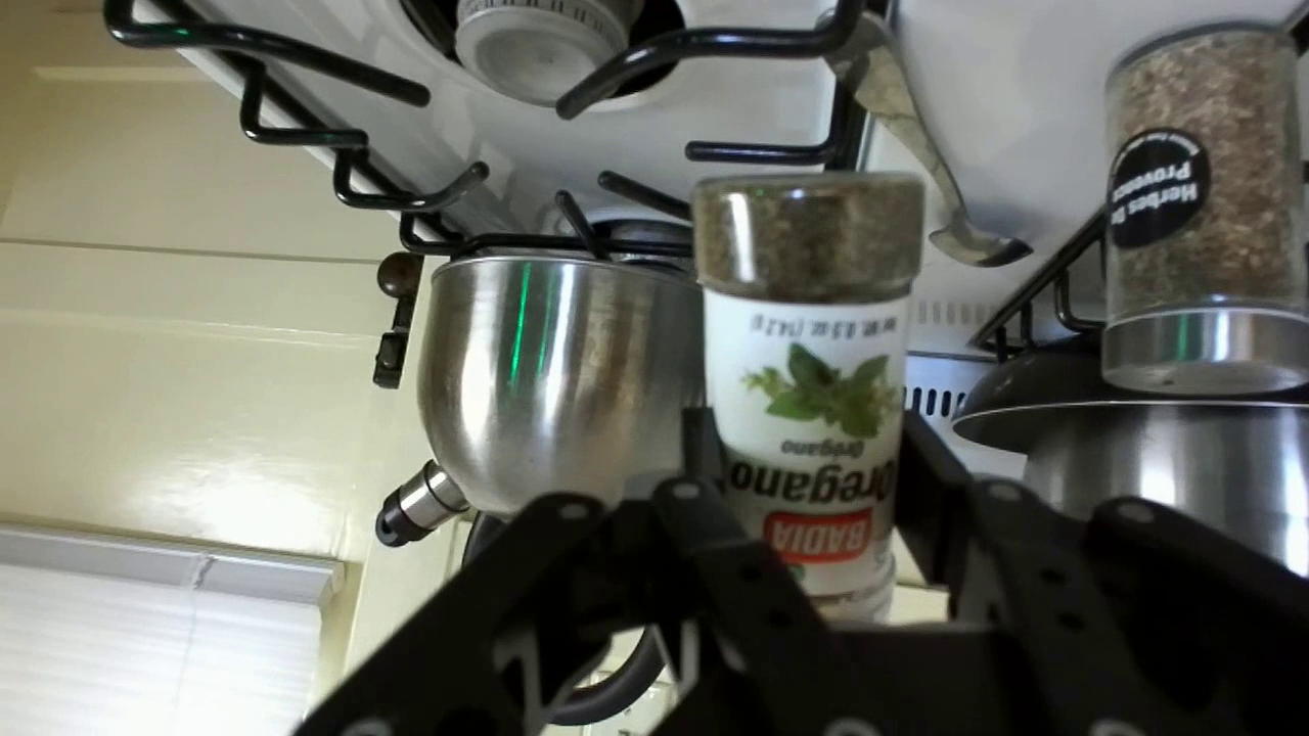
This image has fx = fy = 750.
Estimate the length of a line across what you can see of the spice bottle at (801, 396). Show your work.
Physical size ~ 3.6 cm
Edges: (709, 396), (902, 396)
Size in the image = 902 - 709 = 193 px
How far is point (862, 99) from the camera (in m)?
0.25
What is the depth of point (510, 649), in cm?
9.3
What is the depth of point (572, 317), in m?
0.36
